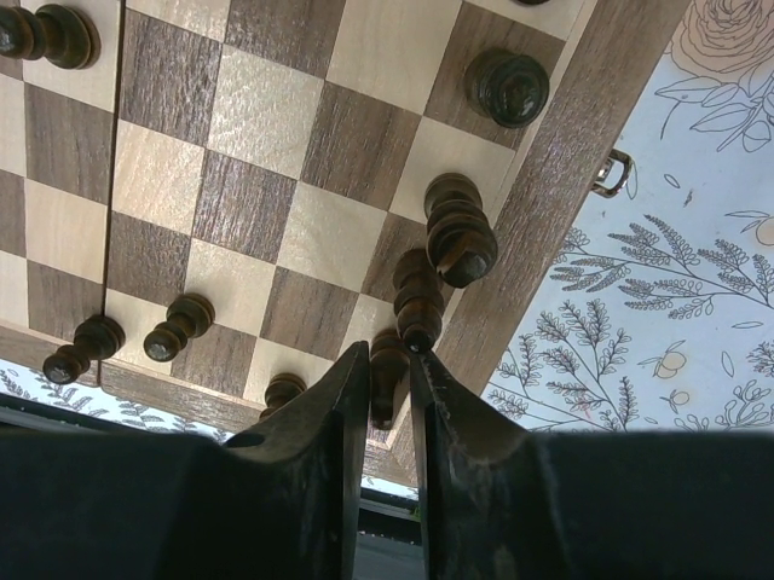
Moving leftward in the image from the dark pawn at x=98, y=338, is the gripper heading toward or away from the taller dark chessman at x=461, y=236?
away from
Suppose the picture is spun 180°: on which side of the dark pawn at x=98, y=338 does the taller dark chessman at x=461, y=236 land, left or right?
left
